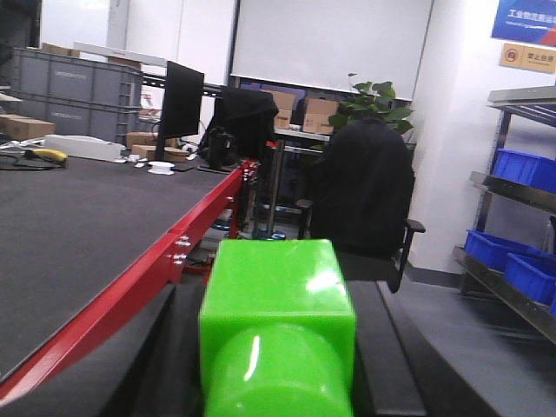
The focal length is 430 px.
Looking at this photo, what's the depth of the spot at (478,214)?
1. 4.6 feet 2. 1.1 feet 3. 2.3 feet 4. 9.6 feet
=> 4. 9.6 feet
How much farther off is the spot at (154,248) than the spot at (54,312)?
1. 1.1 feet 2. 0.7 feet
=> 1. 1.1 feet
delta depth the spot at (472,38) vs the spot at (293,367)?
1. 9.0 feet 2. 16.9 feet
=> 1. 9.0 feet
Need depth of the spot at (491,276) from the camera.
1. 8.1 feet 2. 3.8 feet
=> 1. 8.1 feet
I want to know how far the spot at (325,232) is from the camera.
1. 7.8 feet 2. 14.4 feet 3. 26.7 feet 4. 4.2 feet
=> 1. 7.8 feet
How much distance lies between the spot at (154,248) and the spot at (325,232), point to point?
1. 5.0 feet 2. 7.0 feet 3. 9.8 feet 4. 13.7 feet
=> 1. 5.0 feet
